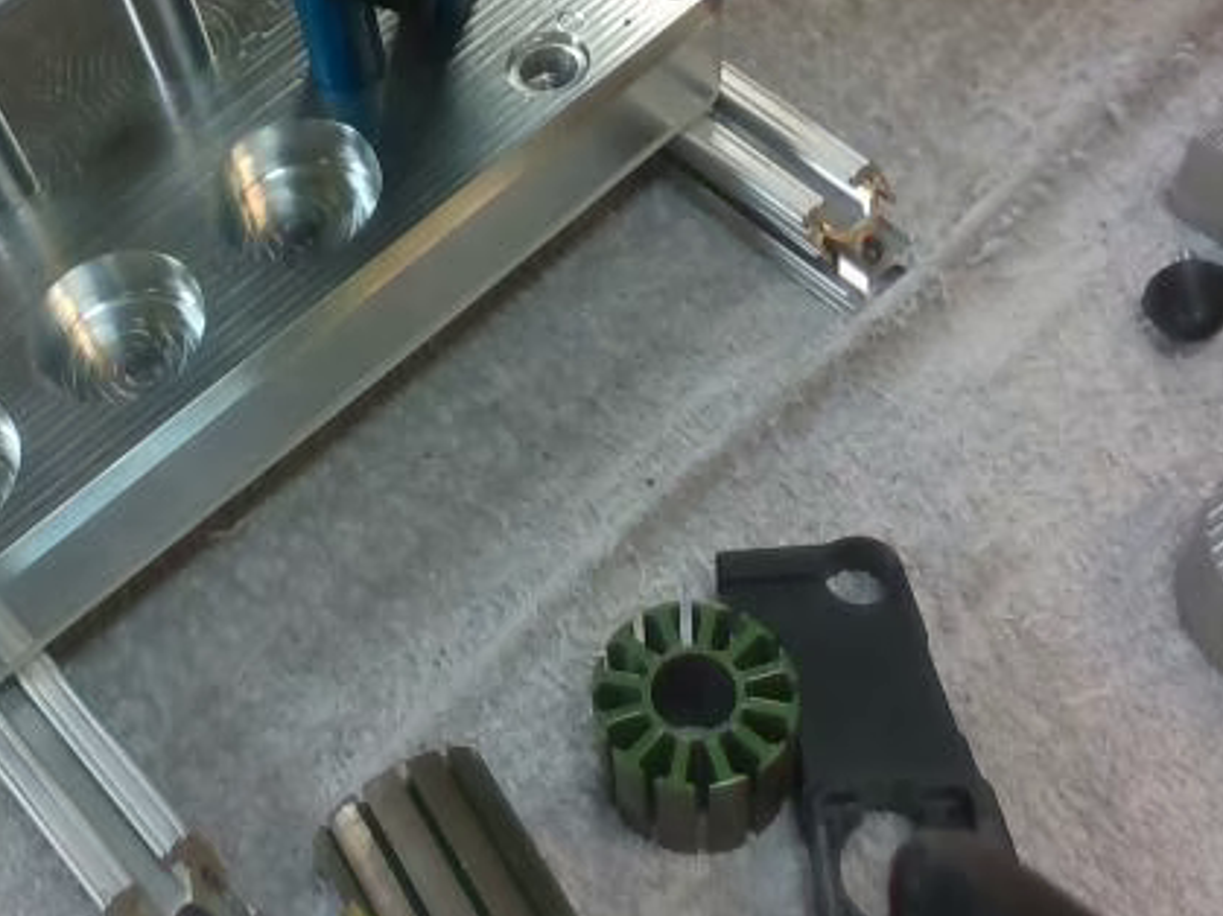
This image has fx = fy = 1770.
Someone wants to drag the cylinder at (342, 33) to the round ribbed metal disc. Do they drag it right or left in the picture? right
Is the width of the round ribbed metal disc over 0.02 metres? yes
